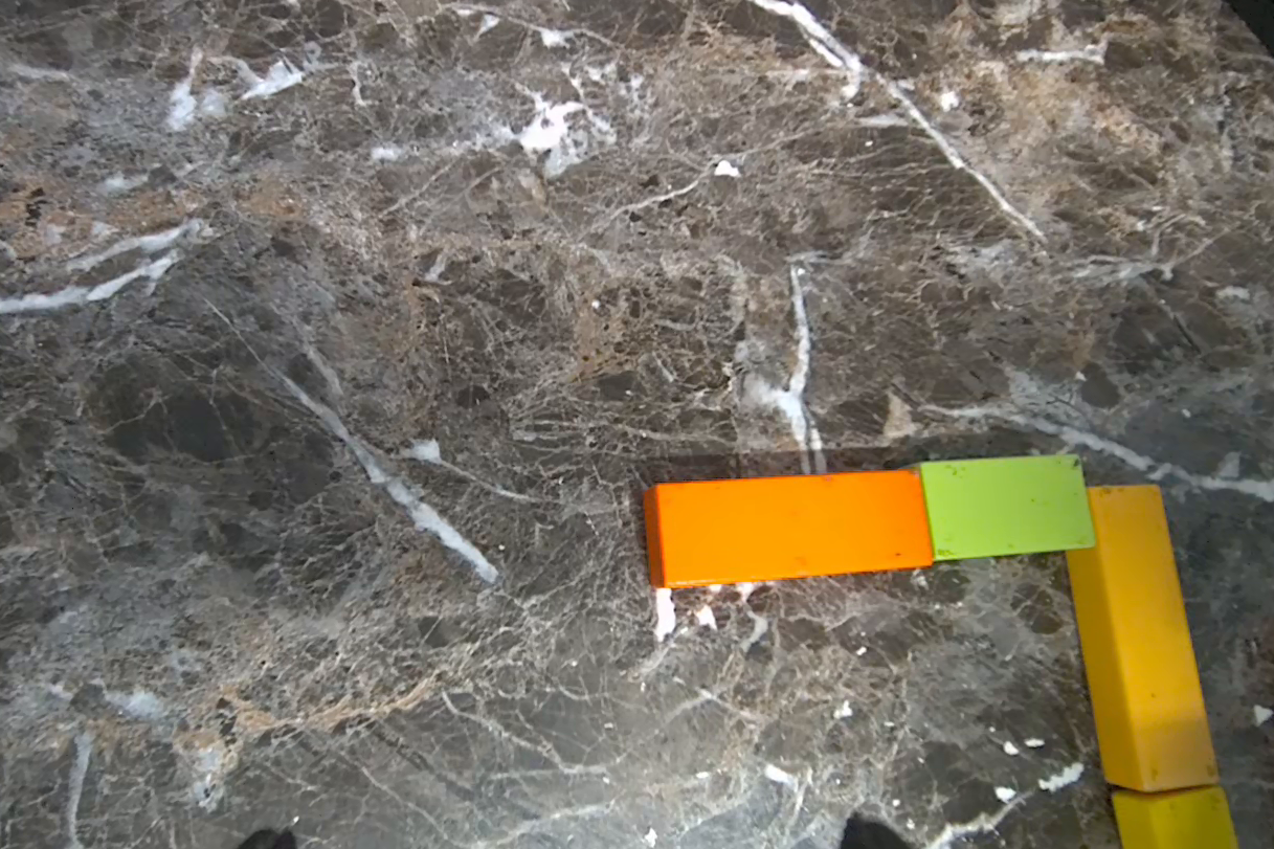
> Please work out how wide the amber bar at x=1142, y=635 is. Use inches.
Around 1.4 in across.
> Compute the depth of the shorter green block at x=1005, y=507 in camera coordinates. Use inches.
That's 9.0 in.
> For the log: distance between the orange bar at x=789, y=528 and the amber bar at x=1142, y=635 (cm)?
Somewhere around 12.5 cm.
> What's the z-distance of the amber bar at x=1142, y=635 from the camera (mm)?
I'd estimate 229 mm.
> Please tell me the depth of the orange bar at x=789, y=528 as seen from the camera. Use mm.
Around 215 mm.
